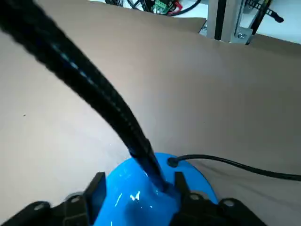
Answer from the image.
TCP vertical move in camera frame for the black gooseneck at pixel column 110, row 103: up
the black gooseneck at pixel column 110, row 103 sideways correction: left by 5 millimetres
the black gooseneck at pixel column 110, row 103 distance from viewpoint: 62 millimetres
